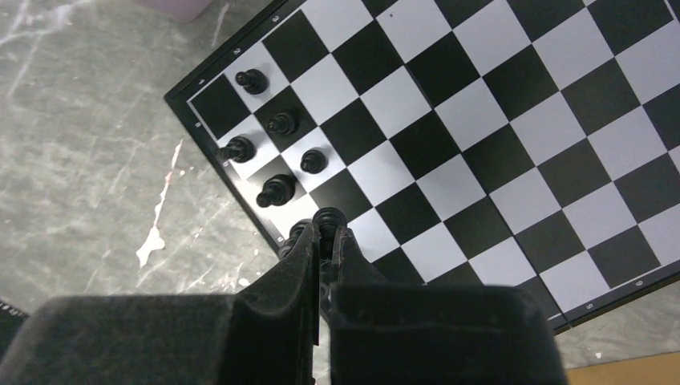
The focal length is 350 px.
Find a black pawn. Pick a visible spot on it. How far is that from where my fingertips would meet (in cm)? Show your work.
Where the fingertips would meet: pixel (332, 234), depth ≈ 14.9 cm
Black pawn: pixel (315, 162), depth ≈ 22.1 cm
Forward = object depth − fingertip depth = 22.1 − 14.9 = 7.2 cm
Right of the fingertips ≈ -1.4 cm
Down from the fingertips ≈ -3.7 cm
Straight-line distance = √(forward² + right² + down²) = √(7.2² + (-1.4)² + (-3.7)²) = 8.2 cm
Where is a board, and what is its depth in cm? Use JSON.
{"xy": [485, 110], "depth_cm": 20.5}
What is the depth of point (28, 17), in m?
0.250
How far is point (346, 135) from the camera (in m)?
0.220
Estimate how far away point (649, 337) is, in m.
0.238
